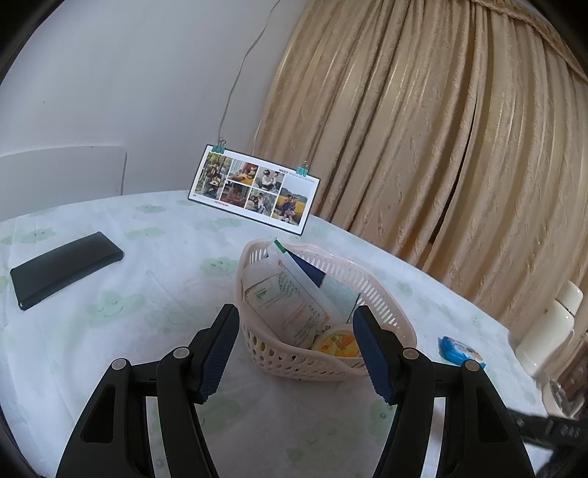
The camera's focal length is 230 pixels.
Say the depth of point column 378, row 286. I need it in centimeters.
25.5 cm
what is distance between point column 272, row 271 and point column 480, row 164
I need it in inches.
38.5 in
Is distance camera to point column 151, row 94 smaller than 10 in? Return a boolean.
false
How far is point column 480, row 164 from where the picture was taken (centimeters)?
64.8 cm
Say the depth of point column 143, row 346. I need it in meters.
0.147 m
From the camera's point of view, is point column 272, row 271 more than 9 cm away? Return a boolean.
true
